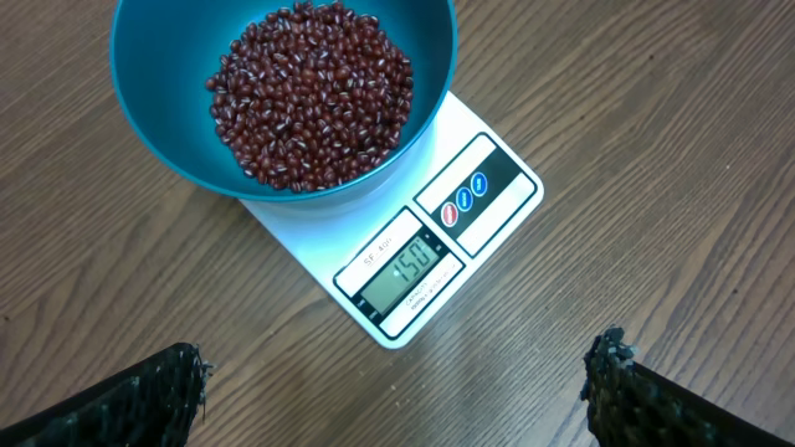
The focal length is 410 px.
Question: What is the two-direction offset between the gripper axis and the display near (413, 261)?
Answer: 0.9 cm right; 6.3 cm down

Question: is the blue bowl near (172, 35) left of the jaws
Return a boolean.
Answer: true

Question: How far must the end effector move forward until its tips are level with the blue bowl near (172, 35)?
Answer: 17.8 cm

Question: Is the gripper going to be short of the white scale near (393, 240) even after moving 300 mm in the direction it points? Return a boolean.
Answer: false

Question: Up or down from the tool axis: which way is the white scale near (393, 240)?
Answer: down

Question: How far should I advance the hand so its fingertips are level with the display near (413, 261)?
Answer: 15.1 cm

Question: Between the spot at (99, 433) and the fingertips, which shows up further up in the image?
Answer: the fingertips

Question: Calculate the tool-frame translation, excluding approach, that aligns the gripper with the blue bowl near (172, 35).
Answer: 12.8 cm left; 6.9 cm up

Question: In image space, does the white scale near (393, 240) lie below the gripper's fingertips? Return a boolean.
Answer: false

